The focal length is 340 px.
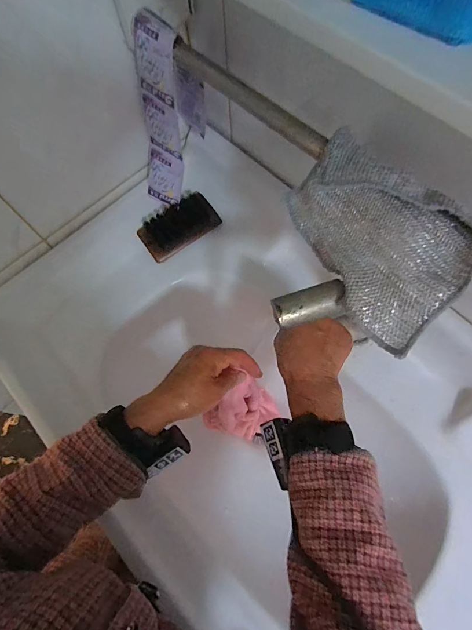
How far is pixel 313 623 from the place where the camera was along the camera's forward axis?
0.232m

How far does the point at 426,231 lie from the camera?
0.255 metres

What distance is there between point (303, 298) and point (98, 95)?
14.69 inches

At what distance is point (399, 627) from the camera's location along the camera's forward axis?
0.733ft

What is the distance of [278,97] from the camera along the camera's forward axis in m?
0.505

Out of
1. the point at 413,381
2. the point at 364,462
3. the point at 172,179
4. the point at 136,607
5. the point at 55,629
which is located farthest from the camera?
the point at 172,179

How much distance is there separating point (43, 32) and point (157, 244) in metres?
0.272

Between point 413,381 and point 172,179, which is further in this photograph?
point 172,179

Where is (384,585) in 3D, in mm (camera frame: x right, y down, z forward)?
(105, 191, 237)

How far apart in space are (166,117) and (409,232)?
337mm

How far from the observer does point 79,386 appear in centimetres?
48.7

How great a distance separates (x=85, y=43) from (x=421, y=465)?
2.164ft

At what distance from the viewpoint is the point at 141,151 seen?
1.699ft

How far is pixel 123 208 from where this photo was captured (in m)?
0.547

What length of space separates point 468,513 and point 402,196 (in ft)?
1.379

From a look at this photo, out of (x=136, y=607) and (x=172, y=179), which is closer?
(x=136, y=607)

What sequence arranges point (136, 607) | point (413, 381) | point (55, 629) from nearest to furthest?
point (55, 629)
point (136, 607)
point (413, 381)

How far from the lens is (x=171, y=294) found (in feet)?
1.794

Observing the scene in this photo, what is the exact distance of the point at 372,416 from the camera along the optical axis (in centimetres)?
51.5

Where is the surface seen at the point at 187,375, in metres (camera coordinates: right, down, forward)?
(-0.051, 0.063, 0.350)

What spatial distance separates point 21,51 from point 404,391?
0.577 meters

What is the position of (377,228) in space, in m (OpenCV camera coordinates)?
(0.112, -0.068, 0.268)
